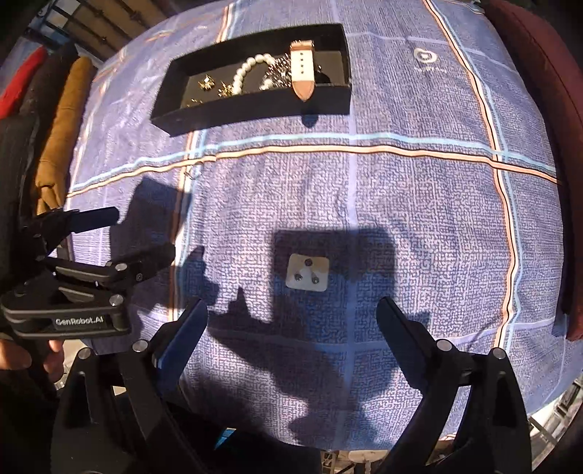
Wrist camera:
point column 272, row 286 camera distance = 168 millimeters
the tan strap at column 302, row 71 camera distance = 132 millimeters
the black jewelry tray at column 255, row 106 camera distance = 172 millimeters
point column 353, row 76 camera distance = 176 millimeters
